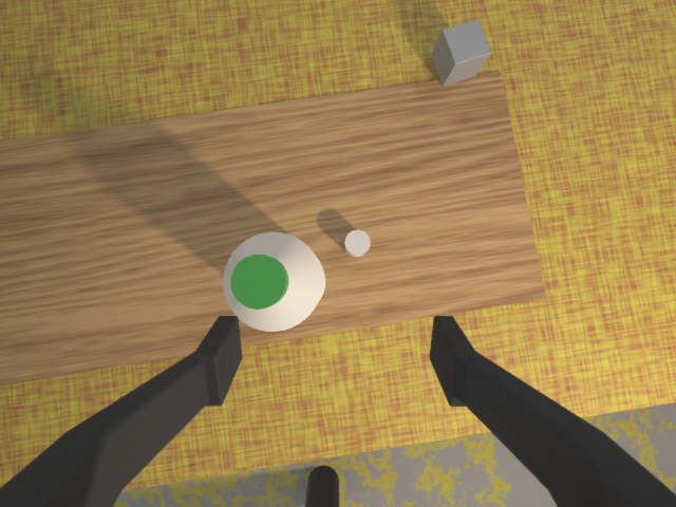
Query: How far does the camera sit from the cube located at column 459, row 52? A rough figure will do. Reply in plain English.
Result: Relative to the camera, the cube located at column 459, row 52 sits at a depth of 12 inches.
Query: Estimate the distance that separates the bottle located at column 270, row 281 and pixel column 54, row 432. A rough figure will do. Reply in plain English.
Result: Between the bottle located at column 270, row 281 and pixel column 54, row 432, the distance is 12 inches.
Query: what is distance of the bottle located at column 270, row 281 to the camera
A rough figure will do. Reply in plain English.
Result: The distance between the camera and the bottle located at column 270, row 281 comes out to 7 inches.
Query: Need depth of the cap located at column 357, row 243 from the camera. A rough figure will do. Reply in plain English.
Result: In this image, the depth of the cap located at column 357, row 243 is roughly 12 inches.
